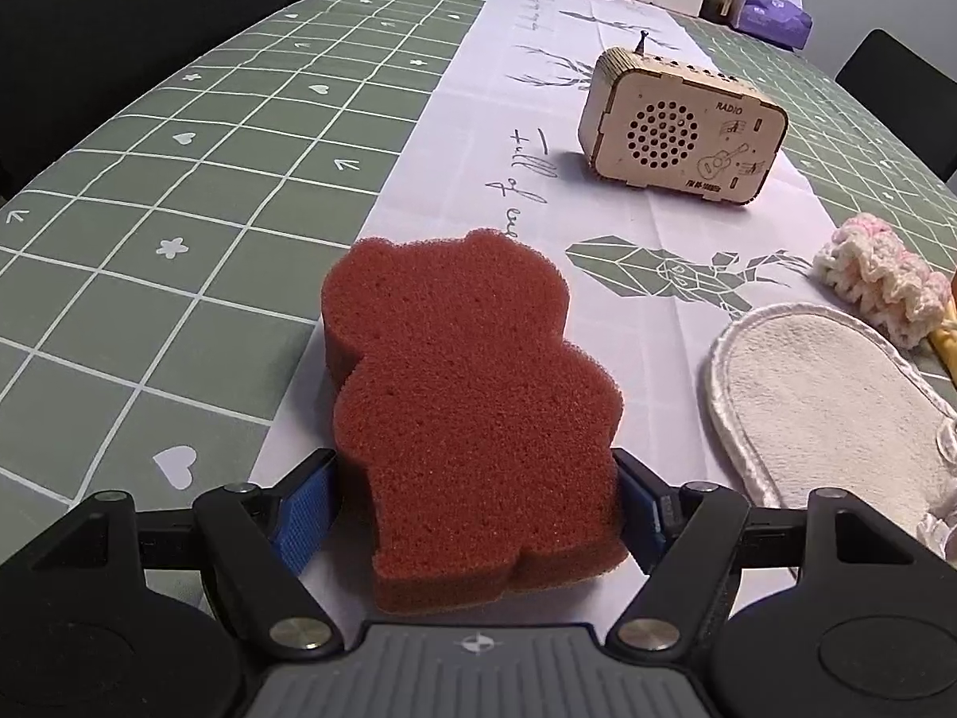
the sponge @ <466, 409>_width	70 mm
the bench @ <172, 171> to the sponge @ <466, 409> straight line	218 mm
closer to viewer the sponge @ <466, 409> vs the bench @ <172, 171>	the sponge
